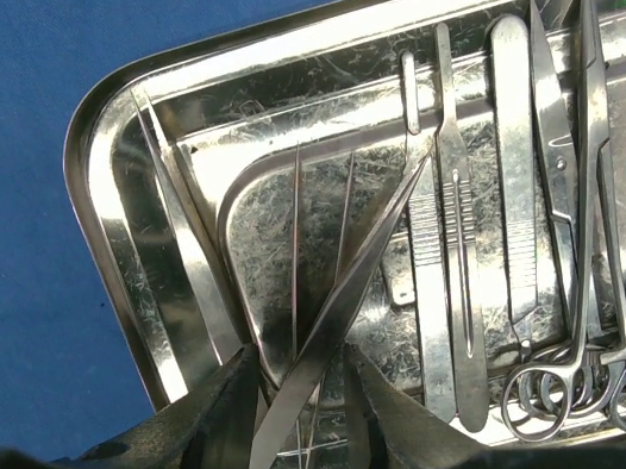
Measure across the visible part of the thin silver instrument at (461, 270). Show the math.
Actual span ≈ 13.6 cm
Edge pixels: (442, 24), (475, 431)
Span in the image = √((475 - 442)² + (431 - 24)²) = 408 px
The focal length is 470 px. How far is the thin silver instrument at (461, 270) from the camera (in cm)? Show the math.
Depth = focal length × actual span / span in the image = 470 × 13.6 / 408 = 15.7 cm
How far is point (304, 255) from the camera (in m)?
0.154
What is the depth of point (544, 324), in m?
0.160
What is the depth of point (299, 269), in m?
0.155
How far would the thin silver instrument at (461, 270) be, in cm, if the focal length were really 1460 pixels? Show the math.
Depth = focal length × actual span / span in the image = 1460 × 13.6 / 408 = 48.7 cm
